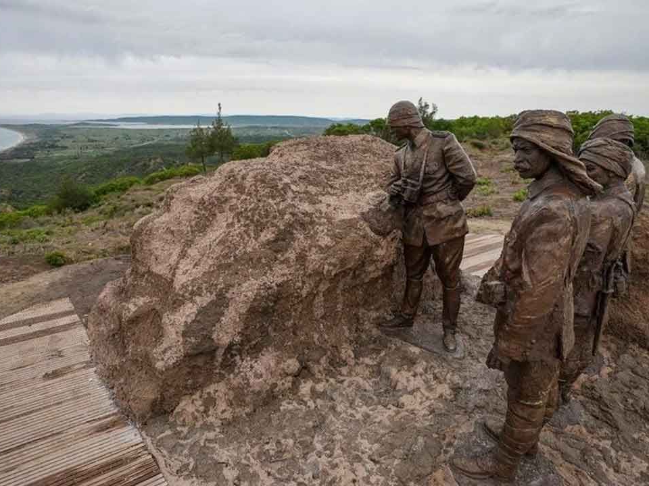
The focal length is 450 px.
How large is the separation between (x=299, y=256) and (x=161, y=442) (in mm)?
2073

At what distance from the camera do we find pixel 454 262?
4.33 m

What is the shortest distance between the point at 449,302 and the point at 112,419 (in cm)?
349

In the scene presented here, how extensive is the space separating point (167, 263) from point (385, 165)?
2.94 meters

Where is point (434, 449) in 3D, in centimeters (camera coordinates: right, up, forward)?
(88, -166, 361)

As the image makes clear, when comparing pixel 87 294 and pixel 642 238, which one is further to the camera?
pixel 87 294

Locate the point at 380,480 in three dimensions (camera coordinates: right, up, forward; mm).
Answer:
(427, -1818, 3420)

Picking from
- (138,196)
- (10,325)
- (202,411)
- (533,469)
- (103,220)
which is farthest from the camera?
(138,196)

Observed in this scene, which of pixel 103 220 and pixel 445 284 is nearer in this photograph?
pixel 445 284

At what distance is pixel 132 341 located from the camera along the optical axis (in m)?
4.56

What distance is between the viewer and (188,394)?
4.17 meters

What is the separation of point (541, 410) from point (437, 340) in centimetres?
194

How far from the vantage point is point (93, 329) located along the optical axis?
5358 mm

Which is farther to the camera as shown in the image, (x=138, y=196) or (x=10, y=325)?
(x=138, y=196)

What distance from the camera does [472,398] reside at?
4.08m

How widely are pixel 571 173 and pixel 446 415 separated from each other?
2.41 meters

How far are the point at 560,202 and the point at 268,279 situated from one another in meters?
2.57

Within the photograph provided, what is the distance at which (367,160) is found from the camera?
227 inches

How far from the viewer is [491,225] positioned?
1229 cm

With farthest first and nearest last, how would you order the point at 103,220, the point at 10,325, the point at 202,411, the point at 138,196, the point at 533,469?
1. the point at 138,196
2. the point at 103,220
3. the point at 10,325
4. the point at 202,411
5. the point at 533,469

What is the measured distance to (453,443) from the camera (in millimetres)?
3638

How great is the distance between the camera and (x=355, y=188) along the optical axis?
518cm

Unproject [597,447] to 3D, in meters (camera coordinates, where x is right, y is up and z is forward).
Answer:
(2.21, -1.65, 3.71)
